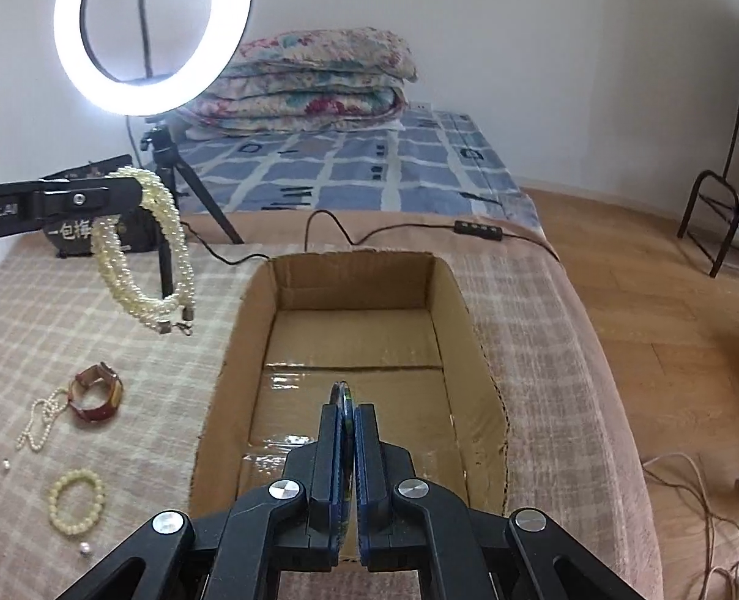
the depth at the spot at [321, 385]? 296 mm.
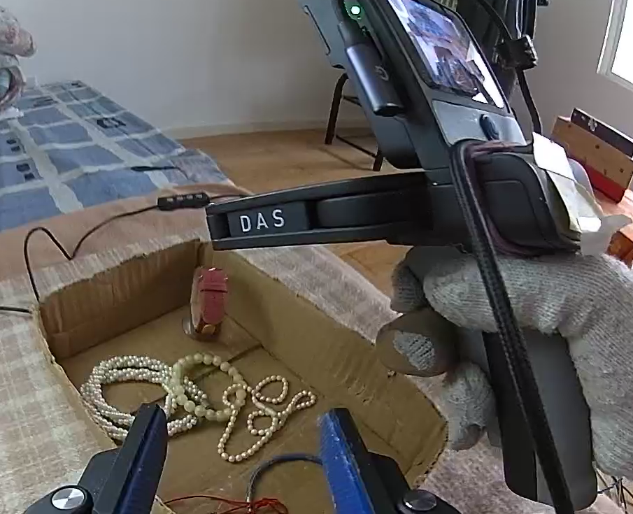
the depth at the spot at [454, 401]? 149 mm.
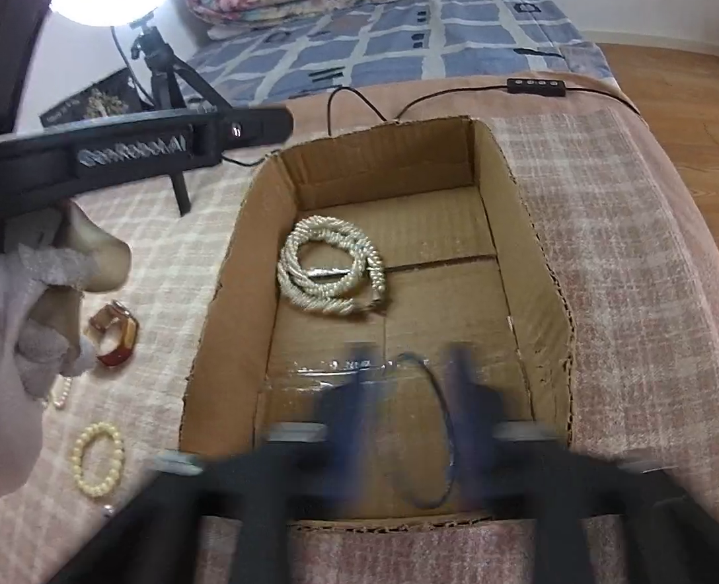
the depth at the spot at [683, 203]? 257 mm.
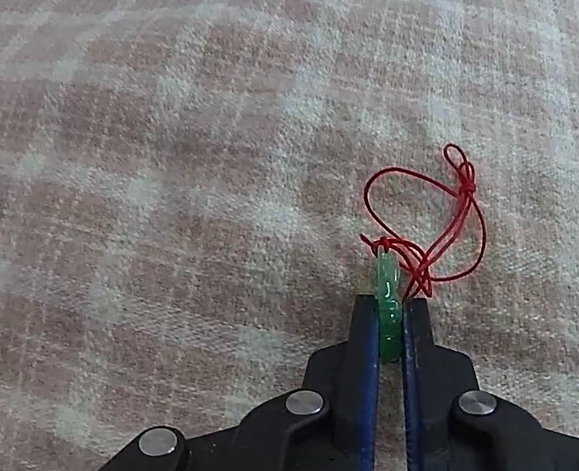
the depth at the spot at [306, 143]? 151 mm.
